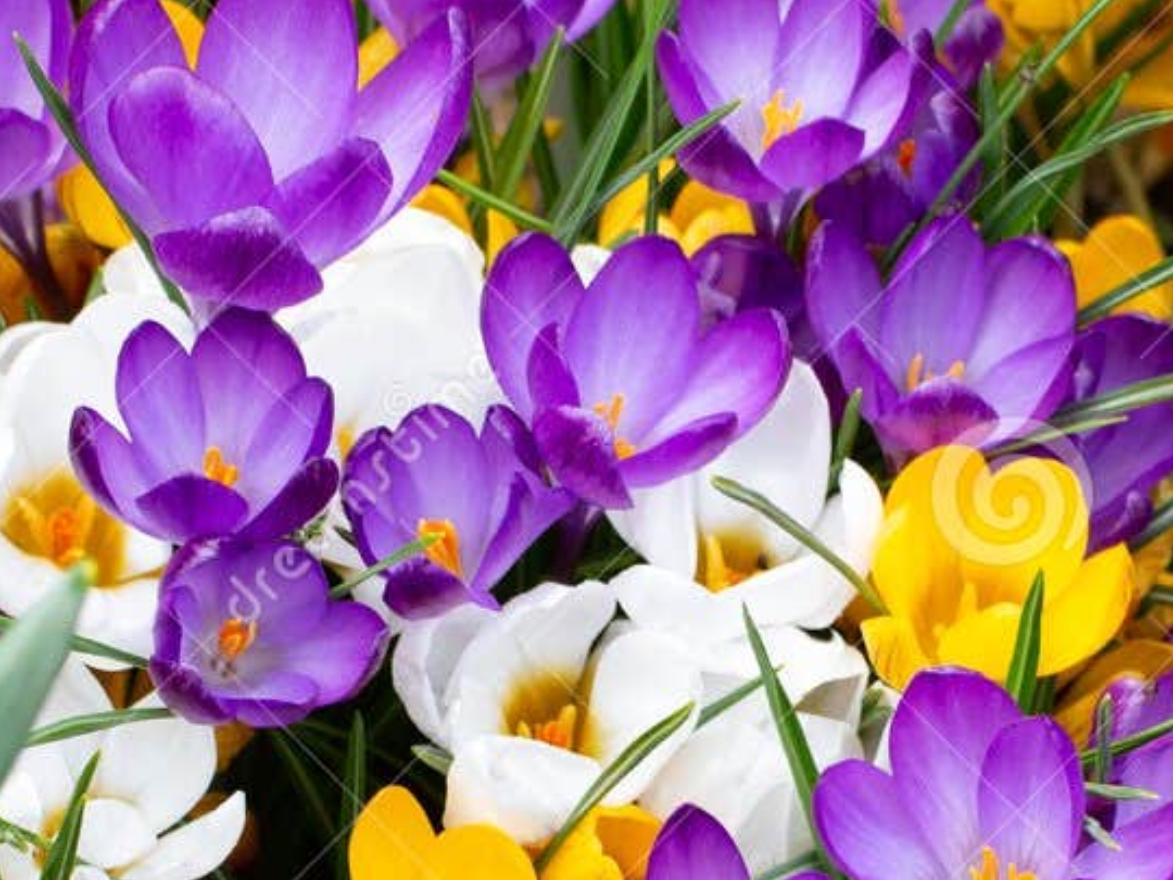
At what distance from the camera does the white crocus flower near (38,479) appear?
0.577 m.

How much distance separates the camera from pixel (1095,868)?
0.541 m.

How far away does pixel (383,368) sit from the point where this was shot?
0.580 m.

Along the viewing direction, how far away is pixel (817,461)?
0.589 m.

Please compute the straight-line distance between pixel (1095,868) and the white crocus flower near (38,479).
0.148 m.

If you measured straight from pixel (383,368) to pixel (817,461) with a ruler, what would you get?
0.059 m.

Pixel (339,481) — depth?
0.556 m.

